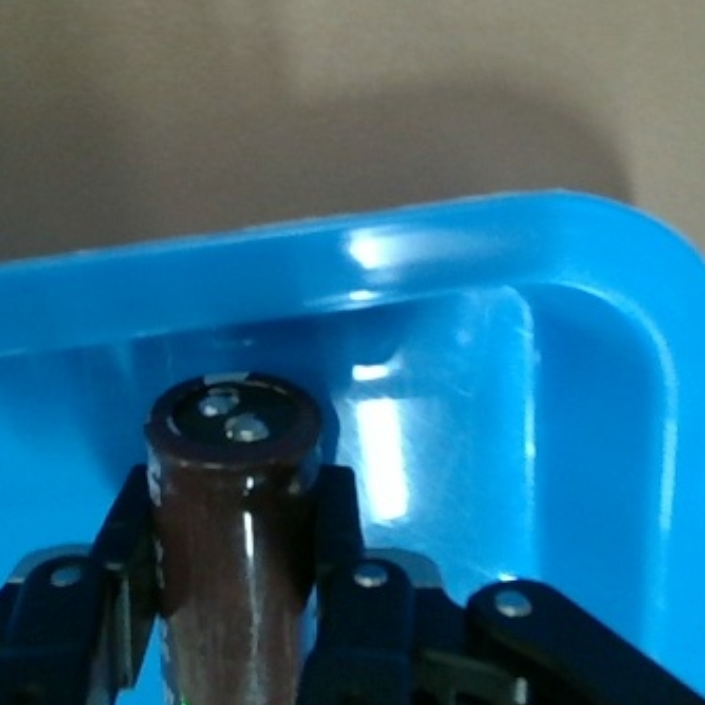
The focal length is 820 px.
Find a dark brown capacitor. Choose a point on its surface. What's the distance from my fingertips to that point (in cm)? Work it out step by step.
Where the fingertips would meet: at (238, 546), depth ~ 16.4 cm
Dark brown capacitor: at (233, 440), depth ~ 12.8 cm
Forward = object depth - fingertip depth = 12.8 - 16.4 = -3.6 cm
Right of the fingertips ~ 0.2 cm
Down from the fingertips ~ -3.1 cm
Total distance = sqrt(forward**2 + right**2 + down**2) = sqrt((-3.6)**2 + 0.2**2 + (-3.1)**2) = 4.8 cm
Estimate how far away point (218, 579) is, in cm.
12.5
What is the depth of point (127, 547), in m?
0.13
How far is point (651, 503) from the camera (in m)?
0.14
